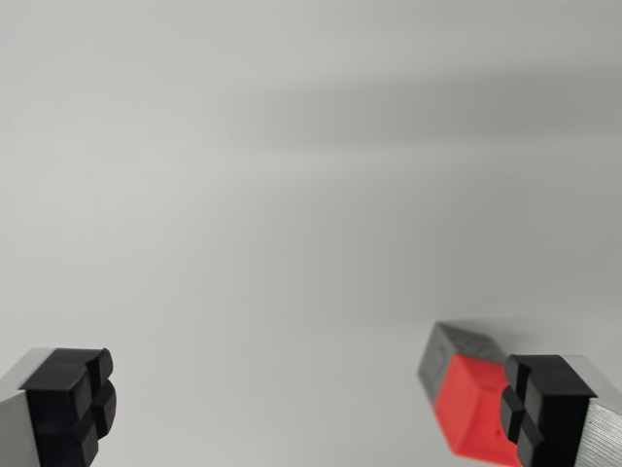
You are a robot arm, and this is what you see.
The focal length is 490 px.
Do you think the spot at pixel column 369, row 420 or the spot at pixel column 234, row 161 is closer to the camera? Use a full sentence. Of the two, the spot at pixel column 369, row 420 and the spot at pixel column 234, row 161, the one nearest the camera is the spot at pixel column 234, row 161.
How far back from the lens is the spot at pixel column 448, row 91? Round it. Use a full sentence. In this image, the depth of the spot at pixel column 448, row 91 is roughly 40cm.
What's the z-distance of the spot at pixel column 50, row 195 from the camera? Round it. Use a full sentence. In this image, the depth of the spot at pixel column 50, row 195 is roughly 41cm.
How far from the camera would you say the spot at pixel column 221, row 273 is? Round it. Use a full sentence. The depth of the spot at pixel column 221, row 273 is 43cm.
